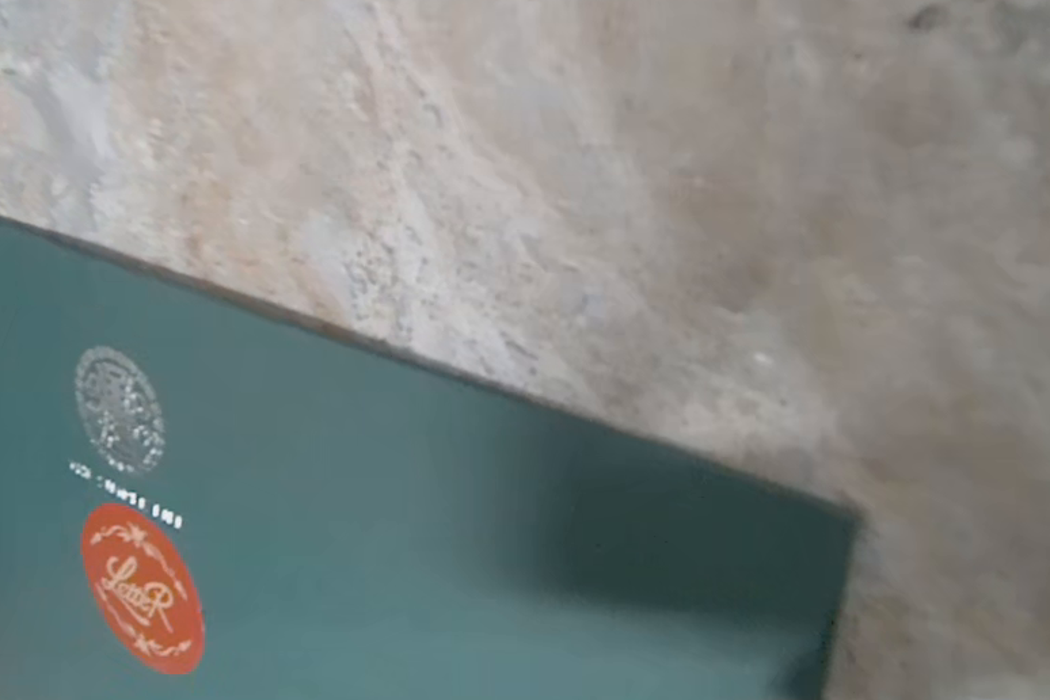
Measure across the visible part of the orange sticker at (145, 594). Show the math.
Physical size ~ 3.2 cm
Endpoints: (106, 503), (181, 675)
Size in pixels = sqrt((181 - 106)**2 + (675 - 503)**2) = 188 px
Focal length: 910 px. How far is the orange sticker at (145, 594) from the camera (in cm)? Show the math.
Distance = focal length * physical size / size in pixels = 910 * 3.2 / 188 = 15.5 cm
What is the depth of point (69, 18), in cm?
13.0
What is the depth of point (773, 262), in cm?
8.8
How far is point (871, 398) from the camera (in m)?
0.09
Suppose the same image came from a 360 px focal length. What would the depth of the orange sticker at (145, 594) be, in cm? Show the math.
Distance = focal length * physical size / size in pixels = 360 * 3.2 / 188 = 6.1 cm
